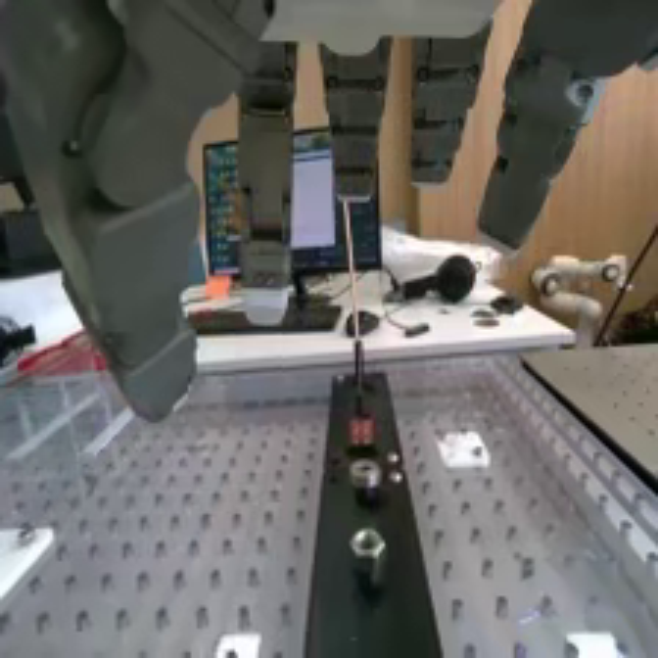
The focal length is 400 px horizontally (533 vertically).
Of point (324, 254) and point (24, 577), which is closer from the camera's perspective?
point (24, 577)

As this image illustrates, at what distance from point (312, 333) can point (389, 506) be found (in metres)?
0.725

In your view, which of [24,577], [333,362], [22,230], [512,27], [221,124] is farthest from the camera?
[221,124]

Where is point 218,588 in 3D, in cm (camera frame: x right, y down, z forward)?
(-7.2, 12.4, 25.3)

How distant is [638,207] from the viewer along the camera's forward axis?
277.0 centimetres

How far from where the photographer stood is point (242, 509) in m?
0.319

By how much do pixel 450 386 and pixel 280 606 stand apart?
31.5 centimetres

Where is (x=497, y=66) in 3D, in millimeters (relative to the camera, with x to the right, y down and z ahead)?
(1054, -1263, 2557)

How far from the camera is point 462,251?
127.0 cm

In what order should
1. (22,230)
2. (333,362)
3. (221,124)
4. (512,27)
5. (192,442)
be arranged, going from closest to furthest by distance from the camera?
(192,442) < (333,362) < (22,230) < (512,27) < (221,124)

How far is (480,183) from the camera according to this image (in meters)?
2.653

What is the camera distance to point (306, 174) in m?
1.202

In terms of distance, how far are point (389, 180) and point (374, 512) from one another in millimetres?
2756

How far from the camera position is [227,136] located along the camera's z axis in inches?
112.20

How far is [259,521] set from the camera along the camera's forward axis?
0.998 ft

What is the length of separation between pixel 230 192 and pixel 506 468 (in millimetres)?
1102

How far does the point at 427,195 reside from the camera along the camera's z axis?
265.5 centimetres

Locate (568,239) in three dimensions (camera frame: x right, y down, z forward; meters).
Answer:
(1.640, -0.465, 2.789)

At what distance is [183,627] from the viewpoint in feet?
0.757

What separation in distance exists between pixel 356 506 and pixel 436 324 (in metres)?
0.727

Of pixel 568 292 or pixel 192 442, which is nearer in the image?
pixel 192 442

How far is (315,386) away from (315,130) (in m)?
0.835

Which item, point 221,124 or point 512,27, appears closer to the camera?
point 512,27
